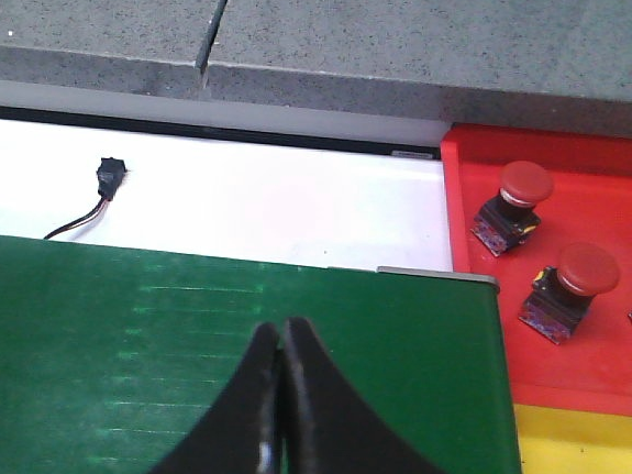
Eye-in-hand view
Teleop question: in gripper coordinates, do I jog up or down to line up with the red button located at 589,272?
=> Down
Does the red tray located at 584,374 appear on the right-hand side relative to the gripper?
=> Yes
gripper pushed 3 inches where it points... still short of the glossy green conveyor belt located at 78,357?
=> Yes
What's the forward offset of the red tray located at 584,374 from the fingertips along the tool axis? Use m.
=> Roughly 0.225 meters
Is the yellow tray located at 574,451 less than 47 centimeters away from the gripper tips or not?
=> Yes
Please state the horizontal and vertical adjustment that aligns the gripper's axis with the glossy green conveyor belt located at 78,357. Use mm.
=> 120 millimeters to the left, 118 millimeters down
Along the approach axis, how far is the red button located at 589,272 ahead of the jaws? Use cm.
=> Roughly 21.6 centimeters
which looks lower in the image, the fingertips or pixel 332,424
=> Pixel 332,424
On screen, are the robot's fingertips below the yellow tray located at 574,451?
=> No
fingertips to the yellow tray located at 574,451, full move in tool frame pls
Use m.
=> 0.188 meters to the right, 0.196 meters down, 0.181 meters forward
